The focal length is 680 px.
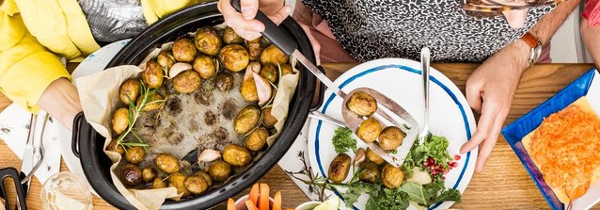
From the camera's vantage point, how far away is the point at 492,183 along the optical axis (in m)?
1.62

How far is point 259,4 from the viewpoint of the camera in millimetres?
1505

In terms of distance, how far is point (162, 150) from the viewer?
150 cm

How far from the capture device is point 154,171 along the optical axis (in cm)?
147

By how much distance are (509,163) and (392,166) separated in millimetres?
314

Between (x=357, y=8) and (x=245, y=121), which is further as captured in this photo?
(x=357, y=8)

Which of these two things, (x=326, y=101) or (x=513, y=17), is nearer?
(x=513, y=17)

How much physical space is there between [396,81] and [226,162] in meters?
0.44

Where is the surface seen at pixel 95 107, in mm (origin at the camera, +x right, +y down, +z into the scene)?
(-435, 6, 1428)

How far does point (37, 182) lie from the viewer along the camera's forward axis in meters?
1.58

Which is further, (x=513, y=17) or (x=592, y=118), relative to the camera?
(x=592, y=118)

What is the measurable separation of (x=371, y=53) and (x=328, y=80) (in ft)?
1.74

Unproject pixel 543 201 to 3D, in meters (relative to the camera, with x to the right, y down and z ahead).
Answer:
(0.57, 0.23, 1.63)

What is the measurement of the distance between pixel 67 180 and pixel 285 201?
0.50 metres

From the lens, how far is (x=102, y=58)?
1.57 metres

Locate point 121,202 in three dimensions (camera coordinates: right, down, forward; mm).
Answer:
(-370, 203, 1395)

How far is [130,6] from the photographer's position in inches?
63.8

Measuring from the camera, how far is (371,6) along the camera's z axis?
66.5 inches

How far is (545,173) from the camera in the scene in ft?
5.13

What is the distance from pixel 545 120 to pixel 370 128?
1.39 feet

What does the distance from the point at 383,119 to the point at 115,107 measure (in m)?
0.59
